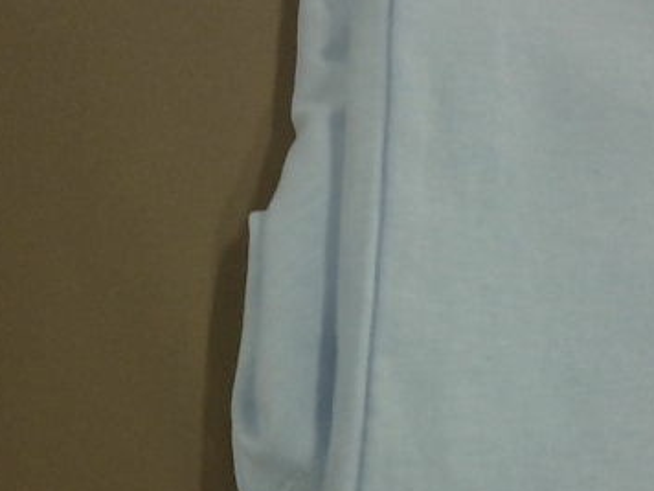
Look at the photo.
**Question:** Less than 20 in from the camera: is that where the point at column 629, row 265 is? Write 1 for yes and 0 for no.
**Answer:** 1

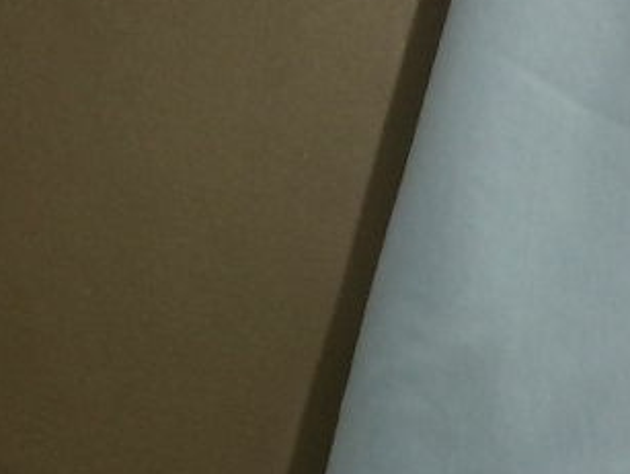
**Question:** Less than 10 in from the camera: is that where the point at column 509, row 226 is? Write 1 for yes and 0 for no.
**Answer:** 1

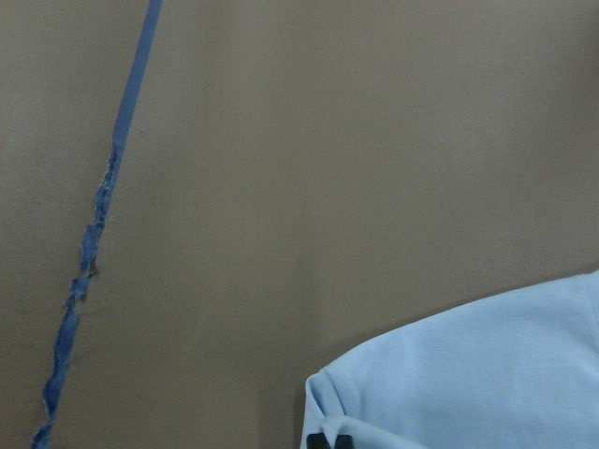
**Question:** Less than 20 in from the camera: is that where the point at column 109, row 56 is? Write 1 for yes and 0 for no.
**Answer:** 1

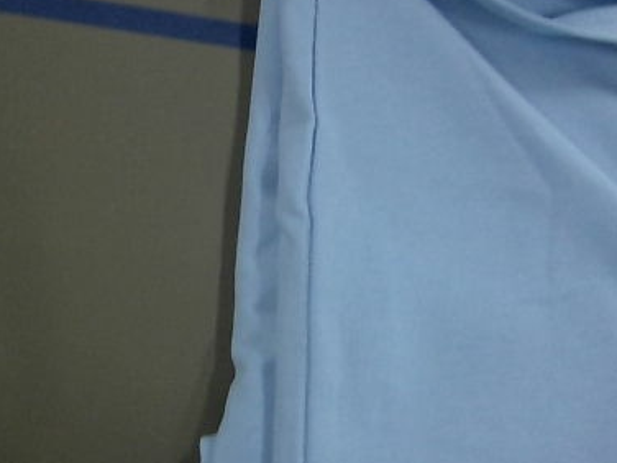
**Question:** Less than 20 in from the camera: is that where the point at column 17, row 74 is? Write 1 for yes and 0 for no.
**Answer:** 1

